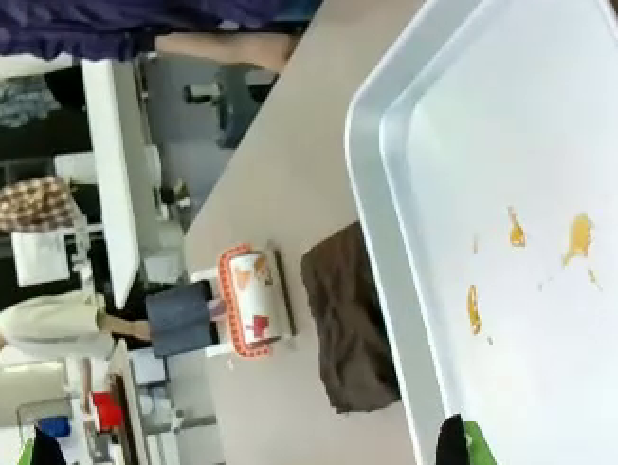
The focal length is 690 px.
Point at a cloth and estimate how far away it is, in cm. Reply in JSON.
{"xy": [334, 270], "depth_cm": 65.4}
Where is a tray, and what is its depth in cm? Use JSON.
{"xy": [520, 186], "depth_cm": 39.9}
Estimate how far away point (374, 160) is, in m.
0.56
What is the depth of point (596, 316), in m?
0.34
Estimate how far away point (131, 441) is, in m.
2.53
